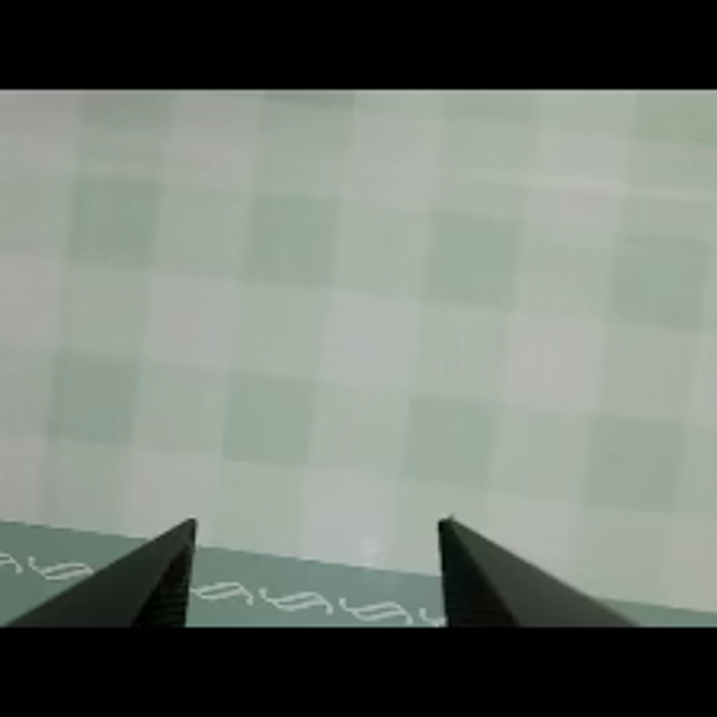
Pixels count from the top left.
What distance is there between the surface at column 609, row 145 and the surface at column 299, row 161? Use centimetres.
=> 13 cm
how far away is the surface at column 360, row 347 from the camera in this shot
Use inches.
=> 13 in
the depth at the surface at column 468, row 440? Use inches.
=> 13 in
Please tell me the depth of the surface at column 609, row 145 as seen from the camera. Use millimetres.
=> 317 mm
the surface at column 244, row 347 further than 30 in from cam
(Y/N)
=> N
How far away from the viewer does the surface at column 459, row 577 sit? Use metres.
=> 0.18 m
